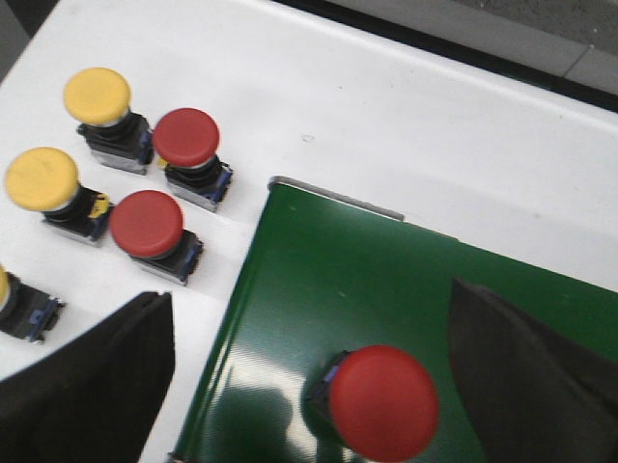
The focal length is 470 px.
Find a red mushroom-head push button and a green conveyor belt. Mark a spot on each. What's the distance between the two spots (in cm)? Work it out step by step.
Red mushroom-head push button: pixel (383, 402), depth ≈ 15.9 cm
Green conveyor belt: pixel (385, 290), depth ≈ 25.6 cm
Offset in the image plane ≈ 2.6 cm
Depth offset = 25.6 − 15.9 = 9.7 cm
Straight-line distance = √(offset in the image plane² + depth offset²) = √(2.6² + 9.7²) = 10.0 cm
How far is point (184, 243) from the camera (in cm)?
28.6
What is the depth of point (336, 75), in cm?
39.0
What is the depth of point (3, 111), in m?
0.354
